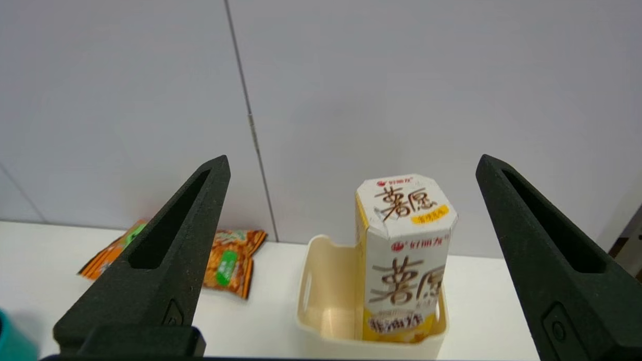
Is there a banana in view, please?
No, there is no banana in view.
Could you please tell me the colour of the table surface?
White
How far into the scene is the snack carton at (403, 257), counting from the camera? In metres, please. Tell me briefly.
0.216 m, roughly.
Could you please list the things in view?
There is a snack carton in a cream-coloured container, some orange and green packaging, part of a teal object, a white table, a pale wall and two black gripper fingers.
